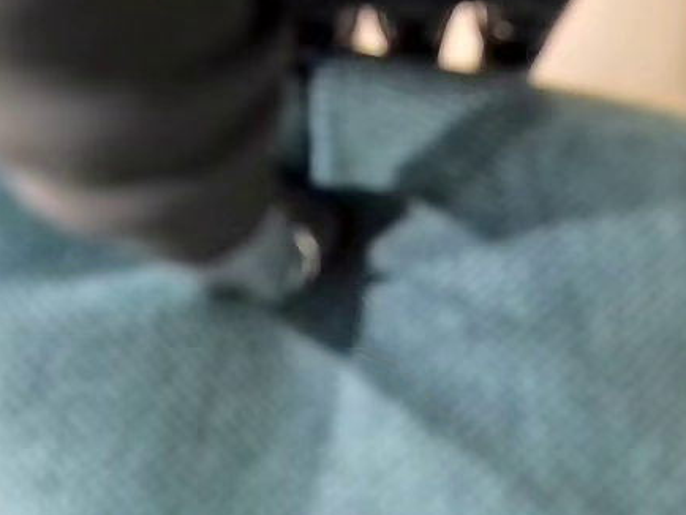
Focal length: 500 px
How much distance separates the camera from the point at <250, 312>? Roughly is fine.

10 cm

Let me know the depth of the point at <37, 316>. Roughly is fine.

10 cm

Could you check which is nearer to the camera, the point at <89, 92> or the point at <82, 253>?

The point at <89, 92>

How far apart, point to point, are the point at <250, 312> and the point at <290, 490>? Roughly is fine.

3 cm

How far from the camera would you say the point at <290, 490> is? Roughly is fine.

9 cm

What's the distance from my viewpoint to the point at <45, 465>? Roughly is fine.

9 cm

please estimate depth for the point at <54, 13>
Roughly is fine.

4 cm

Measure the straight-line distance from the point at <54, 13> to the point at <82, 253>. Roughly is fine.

6 cm

